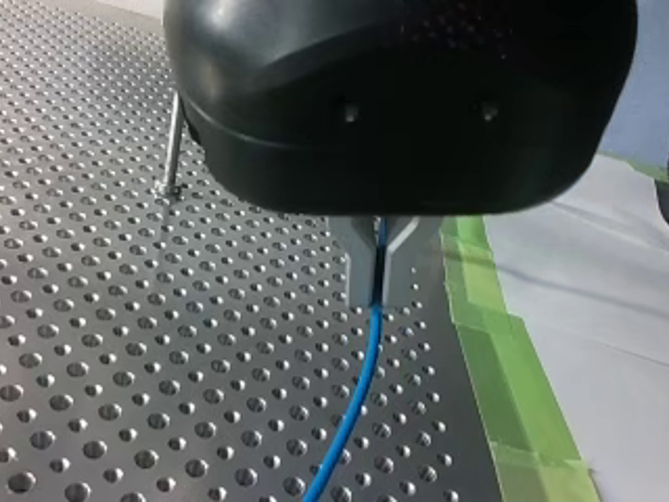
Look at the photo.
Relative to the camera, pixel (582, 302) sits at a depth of 47 centimeters.
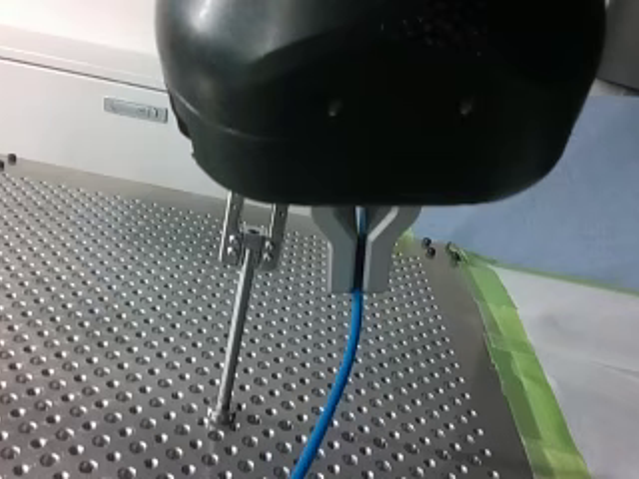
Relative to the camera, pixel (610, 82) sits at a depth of 128 centimeters.
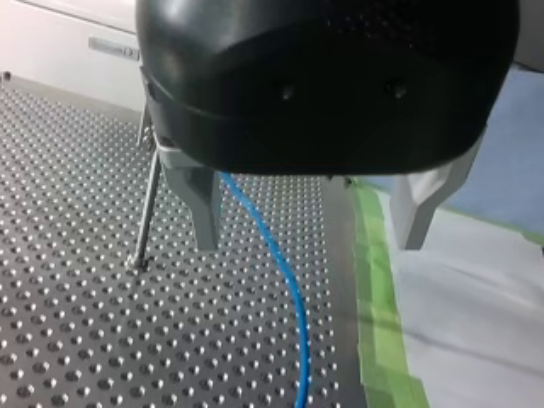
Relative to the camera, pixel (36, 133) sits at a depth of 62 centimeters.
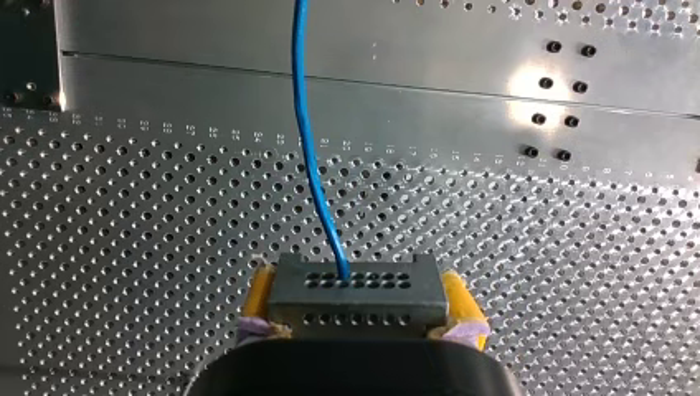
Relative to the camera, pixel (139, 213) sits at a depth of 47 centimeters.
